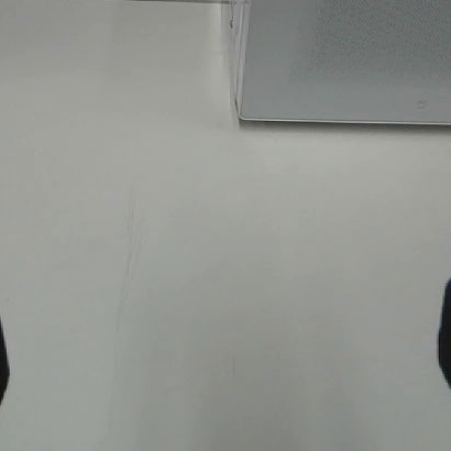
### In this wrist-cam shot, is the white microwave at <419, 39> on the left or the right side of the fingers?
Right

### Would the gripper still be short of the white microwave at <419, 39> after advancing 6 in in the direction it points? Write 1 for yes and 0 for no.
1

